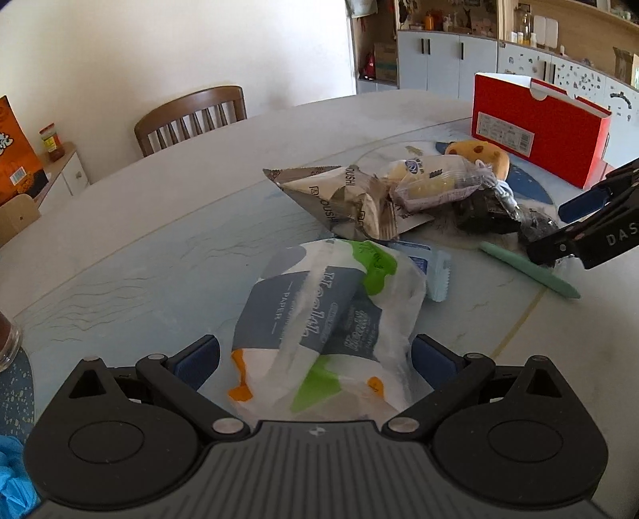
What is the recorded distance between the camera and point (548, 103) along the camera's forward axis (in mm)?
261

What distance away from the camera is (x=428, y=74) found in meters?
2.022

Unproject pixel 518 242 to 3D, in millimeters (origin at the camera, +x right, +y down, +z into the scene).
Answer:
(175, -20, 215)

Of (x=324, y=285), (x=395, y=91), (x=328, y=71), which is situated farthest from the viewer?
(x=328, y=71)

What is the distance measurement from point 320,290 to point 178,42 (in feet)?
3.911

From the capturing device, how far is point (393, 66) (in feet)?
7.422

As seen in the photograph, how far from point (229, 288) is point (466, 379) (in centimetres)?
17.5

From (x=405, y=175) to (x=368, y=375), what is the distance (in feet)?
0.498

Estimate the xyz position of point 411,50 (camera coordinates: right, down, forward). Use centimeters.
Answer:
(83.0, -186.9, 199.8)

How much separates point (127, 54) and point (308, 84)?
81.1 cm

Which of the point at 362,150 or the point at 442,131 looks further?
the point at 442,131

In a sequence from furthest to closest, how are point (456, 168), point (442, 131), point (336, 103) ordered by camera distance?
point (336, 103) → point (442, 131) → point (456, 168)

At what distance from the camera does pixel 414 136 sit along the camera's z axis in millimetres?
407

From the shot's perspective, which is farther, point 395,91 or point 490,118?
point 395,91

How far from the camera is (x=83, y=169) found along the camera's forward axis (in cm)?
82.9

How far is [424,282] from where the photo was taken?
15.8 centimetres

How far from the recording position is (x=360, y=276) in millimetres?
135

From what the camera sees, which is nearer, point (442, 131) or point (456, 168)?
point (456, 168)

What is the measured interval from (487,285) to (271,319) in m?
0.155

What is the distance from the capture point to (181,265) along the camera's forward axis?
0.782ft

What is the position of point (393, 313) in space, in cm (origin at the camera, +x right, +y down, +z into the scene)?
(3.9, 2.4, 14.6)

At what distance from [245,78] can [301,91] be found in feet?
0.918

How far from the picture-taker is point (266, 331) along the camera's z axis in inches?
4.53
